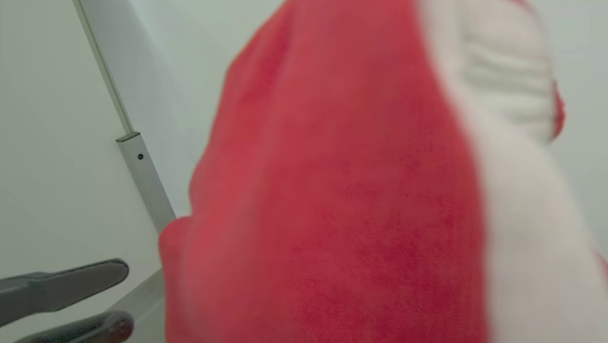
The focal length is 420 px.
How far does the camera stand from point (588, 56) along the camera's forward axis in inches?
15.70

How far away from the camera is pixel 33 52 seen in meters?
0.684

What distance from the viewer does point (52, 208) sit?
0.709 m

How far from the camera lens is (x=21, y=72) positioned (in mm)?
674

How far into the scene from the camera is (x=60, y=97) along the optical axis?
716 mm

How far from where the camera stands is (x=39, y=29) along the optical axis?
688mm

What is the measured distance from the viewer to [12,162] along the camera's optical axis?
0.668 meters

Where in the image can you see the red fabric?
[363,225]

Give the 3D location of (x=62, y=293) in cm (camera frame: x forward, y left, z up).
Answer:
(17.4, 8.8, -4.5)

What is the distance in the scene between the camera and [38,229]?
27.28 inches

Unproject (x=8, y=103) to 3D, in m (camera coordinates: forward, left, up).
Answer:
(0.663, 0.399, 0.093)
